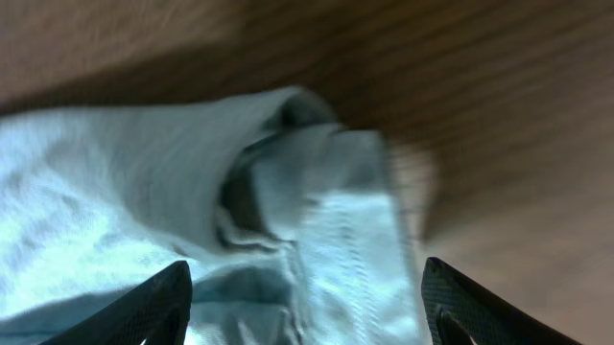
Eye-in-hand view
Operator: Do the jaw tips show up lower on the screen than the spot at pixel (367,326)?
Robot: No.
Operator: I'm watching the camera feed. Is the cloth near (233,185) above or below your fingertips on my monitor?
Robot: The cloth near (233,185) appears above the fingertips in the photo.
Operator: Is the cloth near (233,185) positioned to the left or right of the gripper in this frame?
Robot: I'd say left.
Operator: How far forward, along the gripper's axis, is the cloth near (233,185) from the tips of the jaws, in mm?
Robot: 8 millimetres or so.
